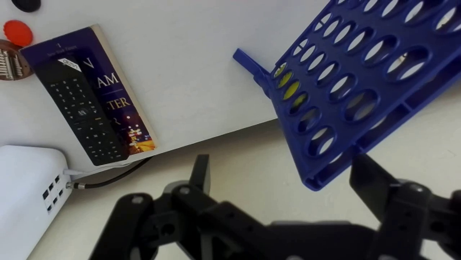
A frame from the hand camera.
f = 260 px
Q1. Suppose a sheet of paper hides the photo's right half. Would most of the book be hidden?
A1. No

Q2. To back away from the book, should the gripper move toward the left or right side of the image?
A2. Right

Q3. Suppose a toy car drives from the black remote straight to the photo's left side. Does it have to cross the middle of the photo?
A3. No

